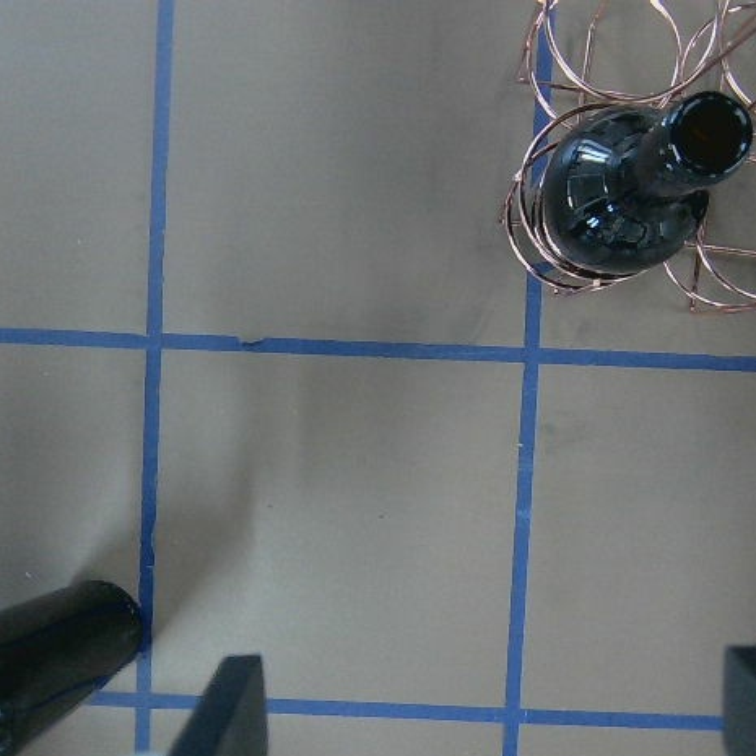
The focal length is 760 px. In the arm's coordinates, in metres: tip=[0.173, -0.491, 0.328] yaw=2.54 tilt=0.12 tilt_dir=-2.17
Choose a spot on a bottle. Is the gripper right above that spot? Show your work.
Bottle: at (626, 179)
Where the gripper would land: (453, 484)
Error right in the picture ~ 0.065 m
Error up in the picture ~ 0.139 m
Picture right, in the arm's axes = (cos(yaw), sin(yaw)) = (cos(2.54), sin(2.54)) = (-0.824, 0.566)
Picture up, in the arm's axes = (-sin(yaw), cos(yaw)) = (-0.566, -0.824)
Move = error right * picture right + error up * picture up = 0.065 * (-0.824, 0.566) + 0.139 * (-0.566, -0.824) = (-0.132, -0.078) m
Target = tip + move = (0.173, -0.491) + (-0.132, -0.078) = (0.041, -0.569) m
Distance to move = sqrt((-0.132)**2 + (-0.078)**2) = 0.153 m
Lined up (within 0.02 m)? 0.153 >= 0.02, so no
